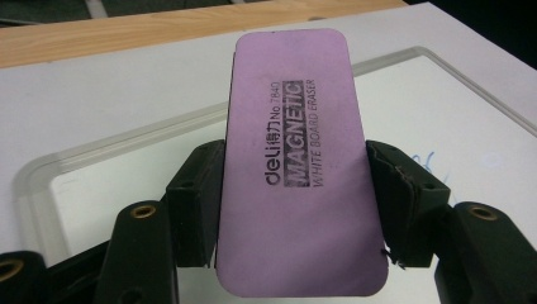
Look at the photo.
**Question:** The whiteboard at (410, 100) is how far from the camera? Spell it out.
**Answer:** Twenty-nine centimetres

